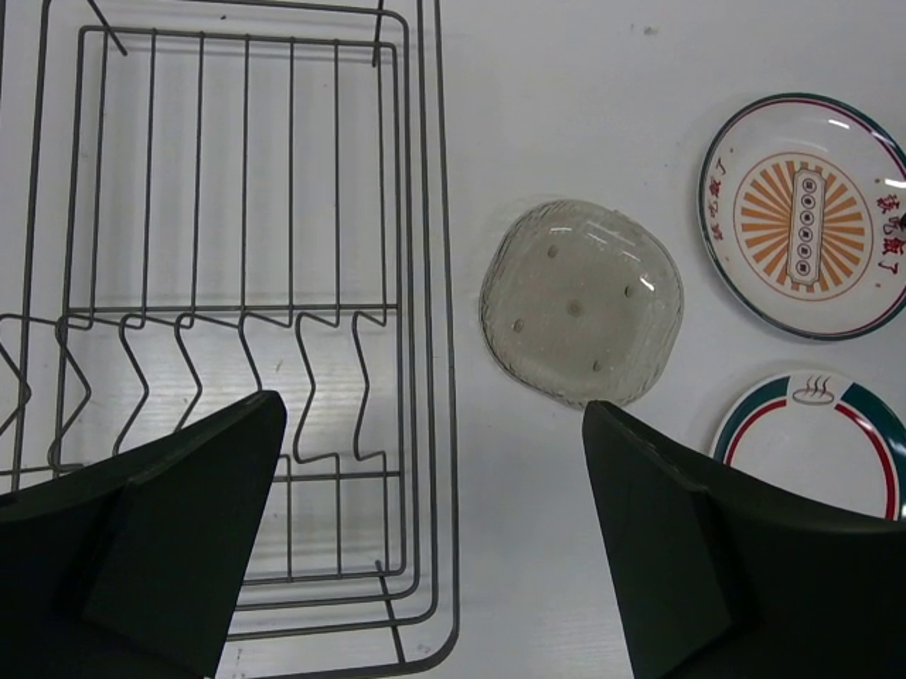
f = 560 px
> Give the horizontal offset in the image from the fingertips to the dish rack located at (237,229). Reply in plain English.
About 14.4 centimetres to the left, I think.
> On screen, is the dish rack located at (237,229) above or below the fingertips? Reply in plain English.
The dish rack located at (237,229) appears above the fingertips in the 2D image.
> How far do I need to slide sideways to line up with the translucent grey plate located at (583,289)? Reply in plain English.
10.1 centimetres to the right, more or less.
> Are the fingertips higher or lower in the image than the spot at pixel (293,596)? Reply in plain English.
In the image, the fingertips appear higher than the spot at pixel (293,596).
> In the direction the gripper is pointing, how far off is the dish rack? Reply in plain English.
22.0 centimetres more.
